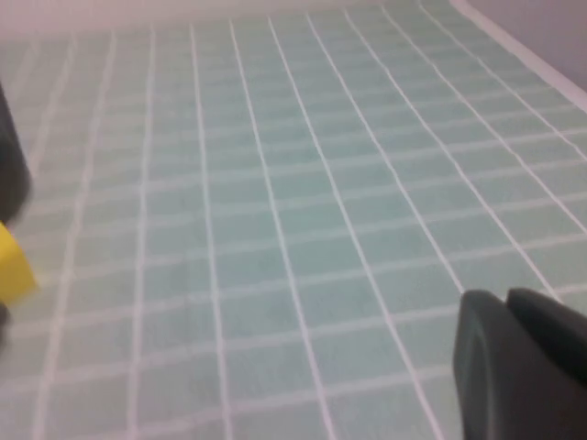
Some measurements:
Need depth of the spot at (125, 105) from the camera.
The depth is 0.553 m.
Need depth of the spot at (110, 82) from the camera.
The depth is 0.585 m.
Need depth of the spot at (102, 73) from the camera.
The depth is 0.599 m.
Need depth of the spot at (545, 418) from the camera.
The depth is 0.069 m.
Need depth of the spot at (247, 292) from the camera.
The depth is 0.375 m.
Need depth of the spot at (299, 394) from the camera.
The depth is 0.318 m.
